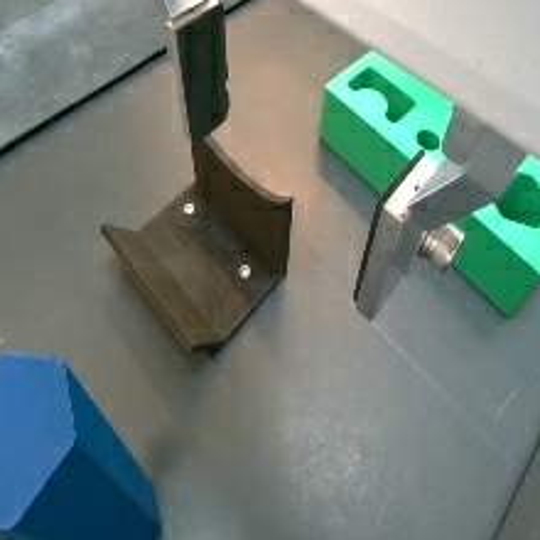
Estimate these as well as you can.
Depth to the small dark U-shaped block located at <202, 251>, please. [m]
0.34 metres
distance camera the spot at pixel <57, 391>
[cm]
14 centimetres
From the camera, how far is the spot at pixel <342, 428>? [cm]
29 centimetres
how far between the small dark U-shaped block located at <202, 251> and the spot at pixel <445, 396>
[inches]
9 inches
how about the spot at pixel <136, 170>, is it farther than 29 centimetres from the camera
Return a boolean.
True
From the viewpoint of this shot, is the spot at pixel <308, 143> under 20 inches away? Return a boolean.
True
